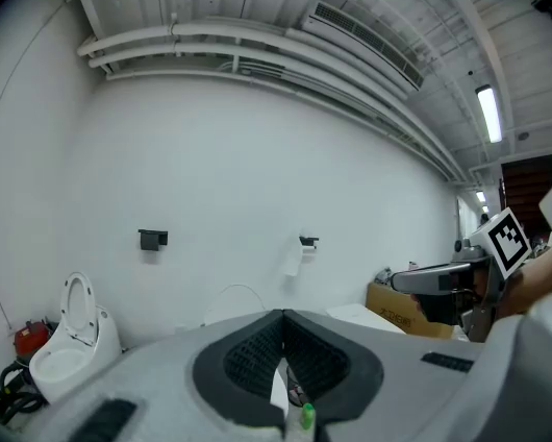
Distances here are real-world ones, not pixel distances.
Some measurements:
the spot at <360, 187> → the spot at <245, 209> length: 122 centimetres
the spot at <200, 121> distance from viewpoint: 113 centimetres
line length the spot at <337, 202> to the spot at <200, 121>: 140 centimetres
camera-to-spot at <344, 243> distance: 142 centimetres
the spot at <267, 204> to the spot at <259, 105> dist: 94 centimetres
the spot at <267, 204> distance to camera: 124 centimetres
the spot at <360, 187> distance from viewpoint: 154 centimetres
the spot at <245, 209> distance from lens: 118 centimetres
